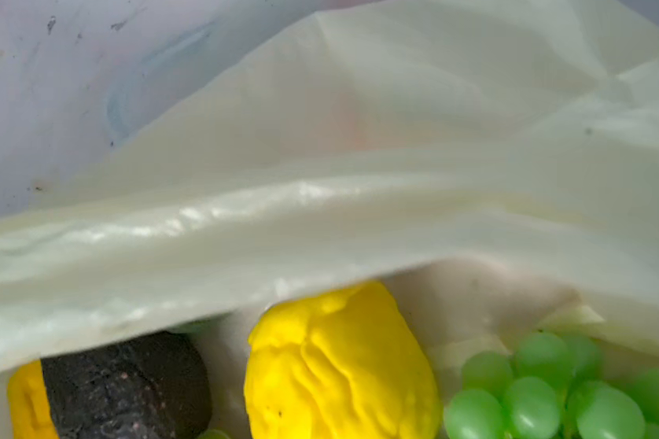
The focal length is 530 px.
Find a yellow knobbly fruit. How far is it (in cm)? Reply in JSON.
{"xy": [342, 392], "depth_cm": 16.3}
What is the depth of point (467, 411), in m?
0.165
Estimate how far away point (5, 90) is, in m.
0.292
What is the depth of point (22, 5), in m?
0.296
